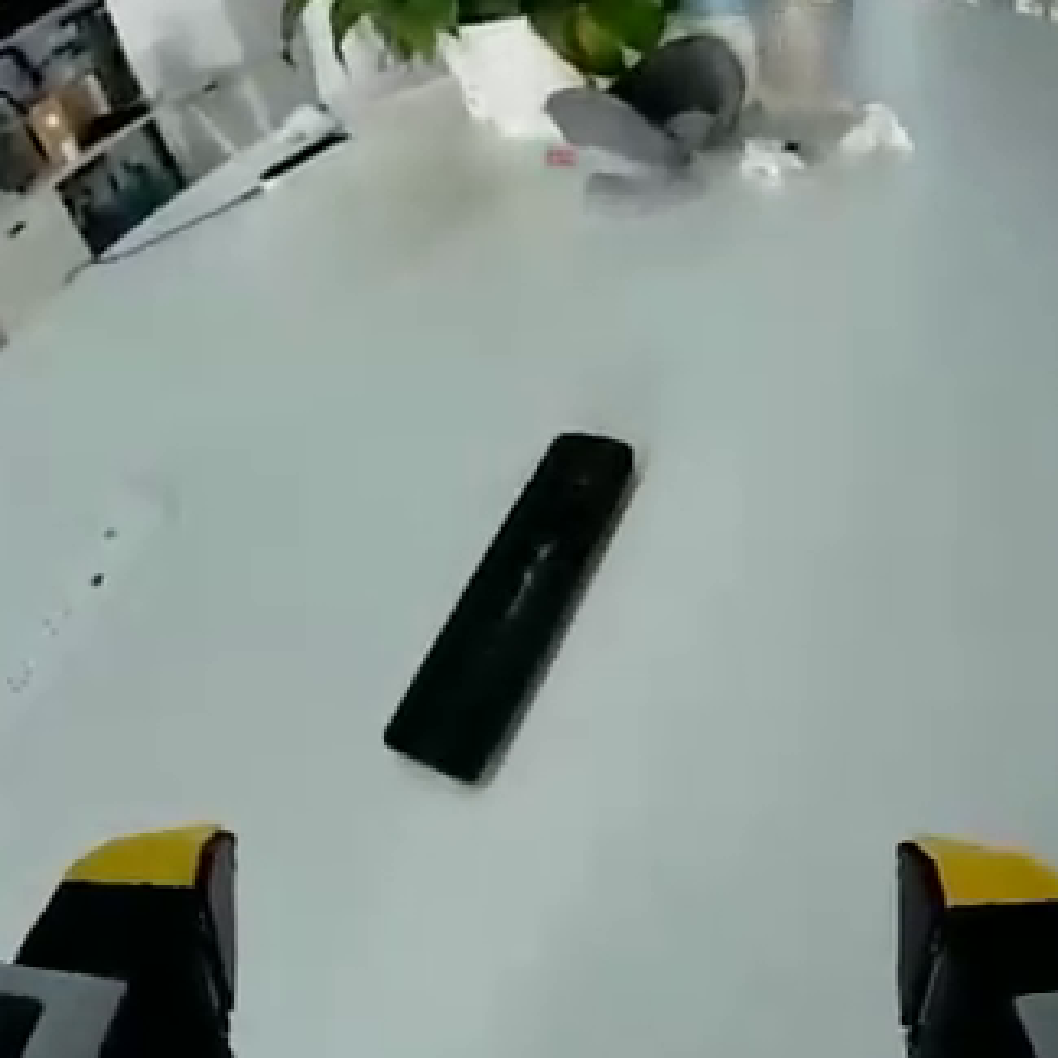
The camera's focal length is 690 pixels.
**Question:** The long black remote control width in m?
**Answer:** around 0.04 meters

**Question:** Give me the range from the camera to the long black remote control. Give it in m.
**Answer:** around 0.23 meters

